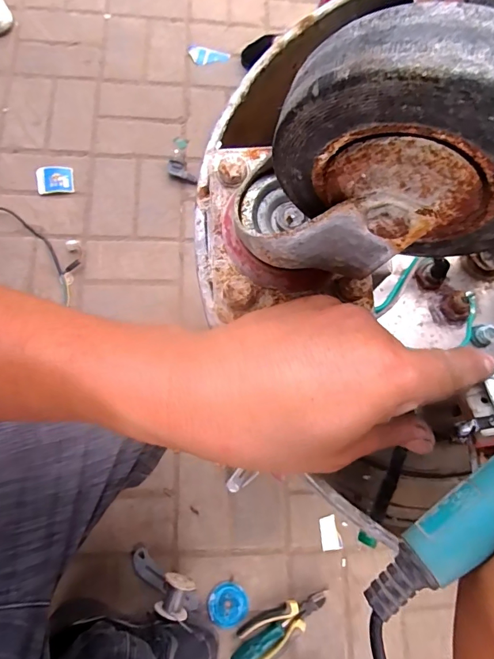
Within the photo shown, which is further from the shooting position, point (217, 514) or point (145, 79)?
point (145, 79)

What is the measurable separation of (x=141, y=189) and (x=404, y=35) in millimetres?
862

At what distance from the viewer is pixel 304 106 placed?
4.97 inches

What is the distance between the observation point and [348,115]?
12.3 centimetres

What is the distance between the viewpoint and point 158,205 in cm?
88.5

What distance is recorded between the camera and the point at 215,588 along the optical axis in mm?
701

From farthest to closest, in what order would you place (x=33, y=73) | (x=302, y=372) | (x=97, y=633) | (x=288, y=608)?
(x=33, y=73), (x=288, y=608), (x=97, y=633), (x=302, y=372)

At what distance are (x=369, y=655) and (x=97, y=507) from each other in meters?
0.55

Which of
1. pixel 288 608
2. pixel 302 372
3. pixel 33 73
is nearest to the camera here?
pixel 302 372

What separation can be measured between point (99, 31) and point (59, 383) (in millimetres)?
1160

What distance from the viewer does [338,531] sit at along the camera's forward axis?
2.452 ft

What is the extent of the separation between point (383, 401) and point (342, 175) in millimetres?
80

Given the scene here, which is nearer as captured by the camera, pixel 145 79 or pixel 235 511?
pixel 235 511

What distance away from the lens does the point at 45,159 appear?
906mm

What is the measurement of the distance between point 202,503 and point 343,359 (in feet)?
2.22

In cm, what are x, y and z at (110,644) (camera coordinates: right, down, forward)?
(-17.9, 41.4, 54.2)

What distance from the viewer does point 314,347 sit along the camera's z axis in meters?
0.15

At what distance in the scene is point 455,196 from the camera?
0.440 feet

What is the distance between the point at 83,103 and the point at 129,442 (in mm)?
829

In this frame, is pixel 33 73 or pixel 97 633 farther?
pixel 33 73

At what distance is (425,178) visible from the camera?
0.426 ft

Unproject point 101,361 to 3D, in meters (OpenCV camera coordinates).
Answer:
(-0.059, 0.013, 0.168)

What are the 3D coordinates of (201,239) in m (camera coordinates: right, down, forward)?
(-0.025, -0.050, 0.229)
